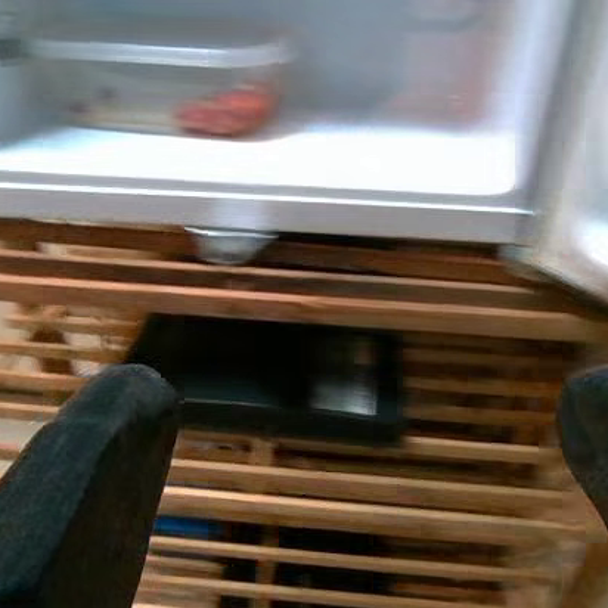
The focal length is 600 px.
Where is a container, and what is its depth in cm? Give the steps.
Position in the image: (226, 92)
Edges: (41, 66), (283, 83)
Span in the image = sqrt((283 - 41)**2 + (83 - 66)**2) = 243 px
Actual span ~ 18.2 cm
Depth = focal length * actual span / span in the image = 600 * 18.2 / 243 = 44.9 cm
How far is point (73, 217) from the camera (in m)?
0.402
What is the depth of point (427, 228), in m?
0.386
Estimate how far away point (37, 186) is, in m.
0.393
